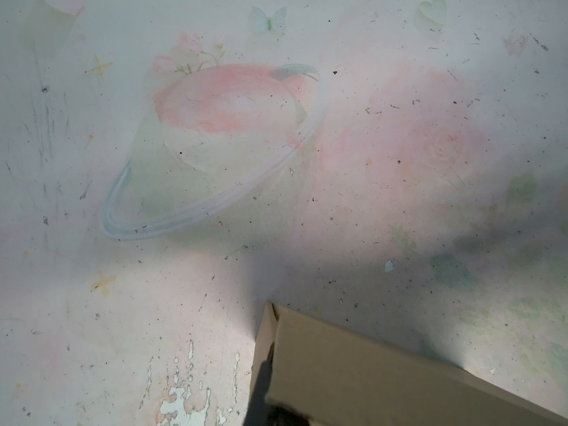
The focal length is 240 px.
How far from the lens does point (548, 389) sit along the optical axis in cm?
24.0

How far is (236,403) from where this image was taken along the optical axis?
21.5 cm

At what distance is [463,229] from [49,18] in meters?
0.51

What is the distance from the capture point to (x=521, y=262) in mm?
263

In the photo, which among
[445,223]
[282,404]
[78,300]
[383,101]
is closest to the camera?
[282,404]

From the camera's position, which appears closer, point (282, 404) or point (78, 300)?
point (282, 404)

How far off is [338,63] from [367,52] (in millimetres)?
37

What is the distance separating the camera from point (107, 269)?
0.23 m

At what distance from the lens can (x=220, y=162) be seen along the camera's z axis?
0.851 ft

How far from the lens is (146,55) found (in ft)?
0.91

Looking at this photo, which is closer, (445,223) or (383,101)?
(445,223)

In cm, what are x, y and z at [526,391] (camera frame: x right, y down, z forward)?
(24.3, 16.6, 23.8)

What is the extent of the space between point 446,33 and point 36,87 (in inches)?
18.54

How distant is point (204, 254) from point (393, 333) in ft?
0.68

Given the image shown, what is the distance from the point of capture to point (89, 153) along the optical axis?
25.1 centimetres

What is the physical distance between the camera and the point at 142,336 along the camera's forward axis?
22.1cm

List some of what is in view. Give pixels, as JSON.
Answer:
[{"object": "box", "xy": [383, 376]}]

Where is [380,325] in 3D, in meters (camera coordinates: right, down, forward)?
(0.097, 0.107, 0.238)
